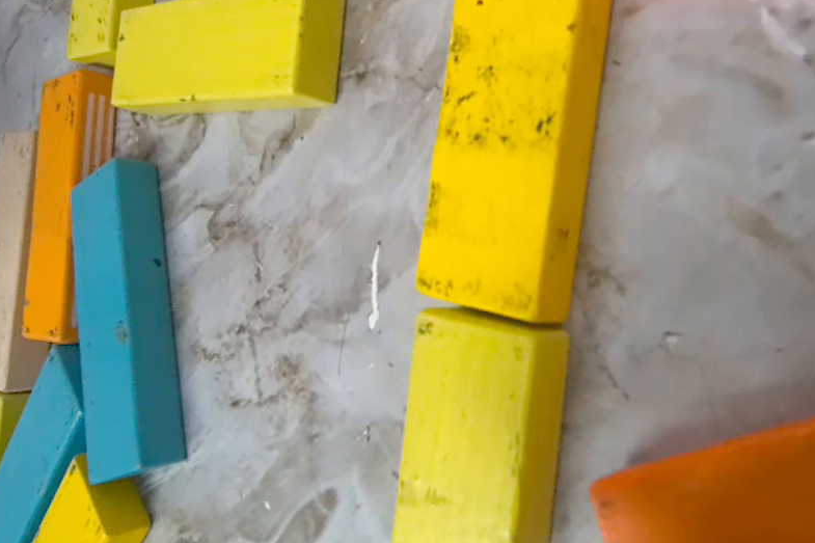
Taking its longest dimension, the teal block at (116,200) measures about 88 millimetres.
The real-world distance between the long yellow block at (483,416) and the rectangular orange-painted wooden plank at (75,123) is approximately 185 millimetres.
